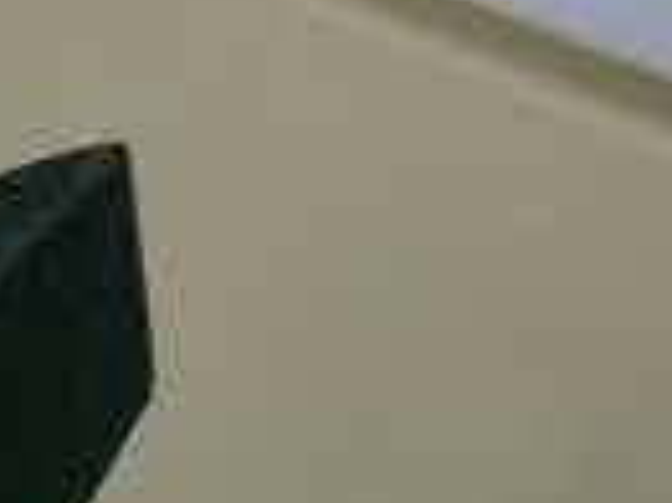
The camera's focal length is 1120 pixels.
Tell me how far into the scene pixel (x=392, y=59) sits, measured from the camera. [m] ~0.237 meters.
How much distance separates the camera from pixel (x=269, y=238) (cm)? ~20.3 centimeters.
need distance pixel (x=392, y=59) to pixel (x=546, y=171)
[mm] ~45 millimeters.
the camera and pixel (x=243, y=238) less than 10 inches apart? Yes.
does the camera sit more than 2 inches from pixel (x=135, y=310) Yes.
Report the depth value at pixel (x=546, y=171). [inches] ~8.4 inches.
